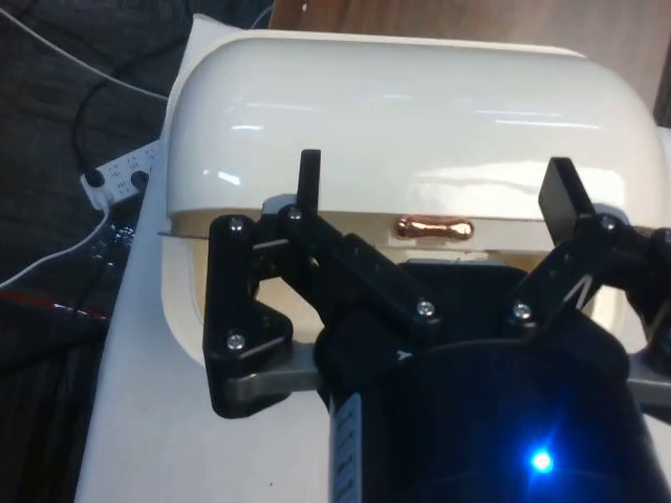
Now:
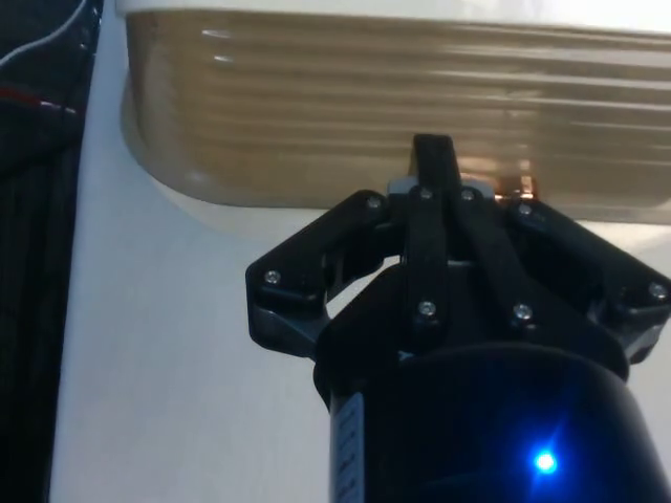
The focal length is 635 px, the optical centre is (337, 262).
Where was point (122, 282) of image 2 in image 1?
[131, 441]
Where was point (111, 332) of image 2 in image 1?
[117, 490]
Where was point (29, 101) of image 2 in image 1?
[43, 303]
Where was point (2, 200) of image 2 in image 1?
[8, 394]
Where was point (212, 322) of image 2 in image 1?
[208, 478]
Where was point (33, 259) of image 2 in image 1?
[28, 452]
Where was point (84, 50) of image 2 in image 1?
[100, 260]
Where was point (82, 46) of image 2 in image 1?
[98, 256]
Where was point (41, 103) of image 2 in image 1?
[54, 305]
